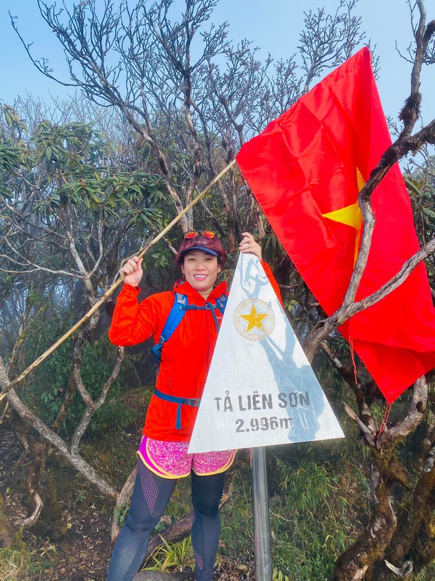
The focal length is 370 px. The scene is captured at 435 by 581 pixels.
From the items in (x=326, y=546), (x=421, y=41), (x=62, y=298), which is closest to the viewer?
(x=421, y=41)

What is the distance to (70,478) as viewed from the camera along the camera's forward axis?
422cm

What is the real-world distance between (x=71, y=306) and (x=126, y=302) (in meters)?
3.73

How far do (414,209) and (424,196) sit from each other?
0.65 feet

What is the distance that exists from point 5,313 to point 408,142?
795cm

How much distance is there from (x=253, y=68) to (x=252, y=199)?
93.9 inches

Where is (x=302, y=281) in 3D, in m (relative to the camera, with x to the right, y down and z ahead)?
(0.78, -0.08, 3.38)

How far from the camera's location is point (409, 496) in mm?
3494

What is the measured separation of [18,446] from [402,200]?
5.02 metres

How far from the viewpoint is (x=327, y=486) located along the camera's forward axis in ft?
12.9

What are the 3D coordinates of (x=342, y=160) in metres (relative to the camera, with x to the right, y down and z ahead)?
(0.81, -0.84, 2.37)

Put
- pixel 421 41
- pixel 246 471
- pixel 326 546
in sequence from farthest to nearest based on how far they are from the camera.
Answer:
1. pixel 246 471
2. pixel 326 546
3. pixel 421 41

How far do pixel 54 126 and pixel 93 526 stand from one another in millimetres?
4164

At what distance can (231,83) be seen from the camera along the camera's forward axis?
4305 mm

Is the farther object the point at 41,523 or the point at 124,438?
the point at 124,438

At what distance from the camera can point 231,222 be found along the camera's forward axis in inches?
145

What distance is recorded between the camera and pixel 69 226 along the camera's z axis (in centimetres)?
383

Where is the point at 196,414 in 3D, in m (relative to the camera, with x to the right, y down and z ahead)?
(-0.12, 0.71, 2.10)

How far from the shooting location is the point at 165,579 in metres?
3.00

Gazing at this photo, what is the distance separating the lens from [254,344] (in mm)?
2049

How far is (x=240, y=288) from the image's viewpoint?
209 cm

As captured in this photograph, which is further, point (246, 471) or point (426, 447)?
point (246, 471)
